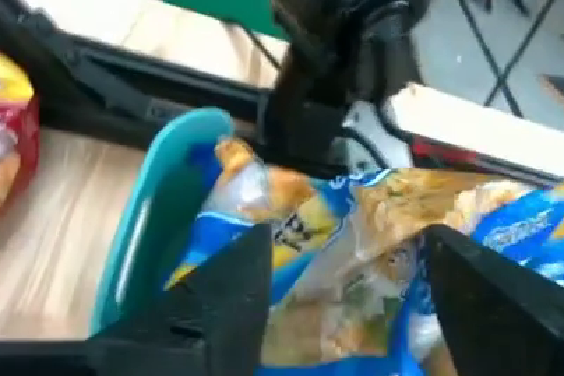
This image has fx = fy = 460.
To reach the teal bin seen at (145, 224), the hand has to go left.
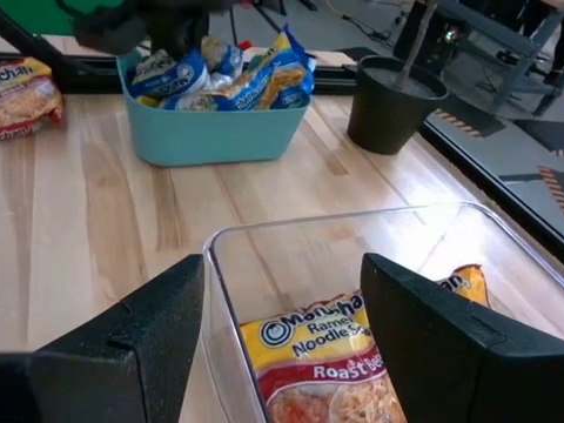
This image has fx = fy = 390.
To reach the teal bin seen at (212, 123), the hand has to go left.
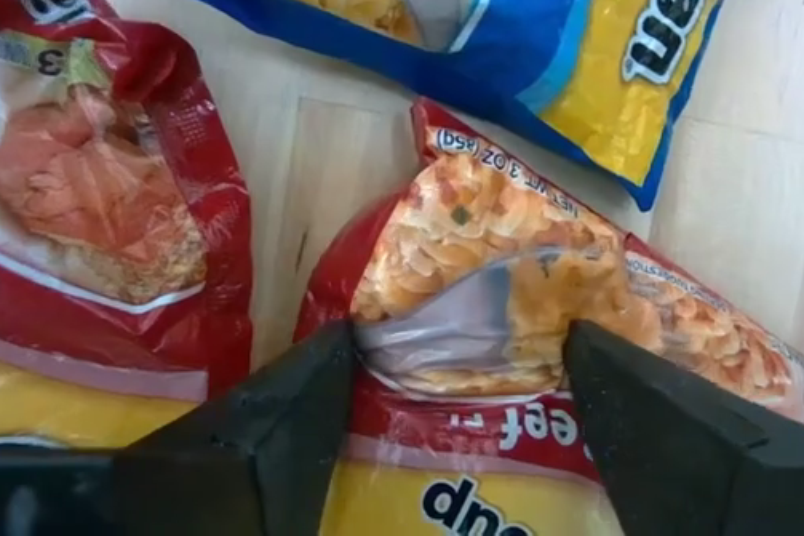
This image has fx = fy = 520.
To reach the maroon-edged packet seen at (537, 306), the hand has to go right.
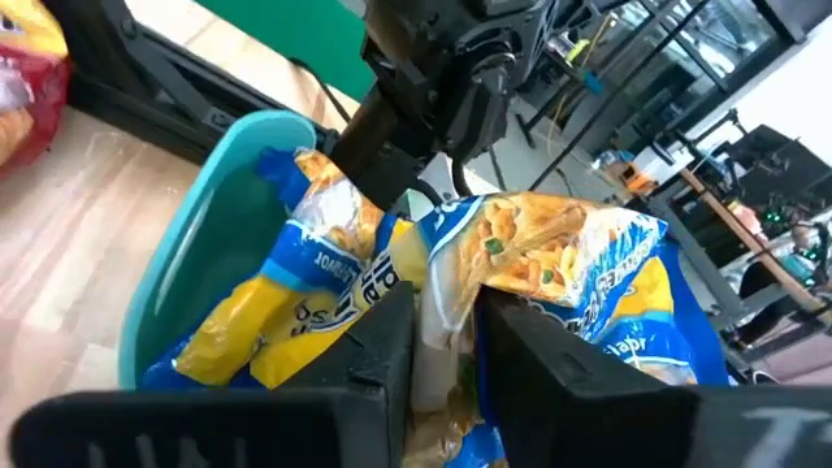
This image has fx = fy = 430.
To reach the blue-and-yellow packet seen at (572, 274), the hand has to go right.
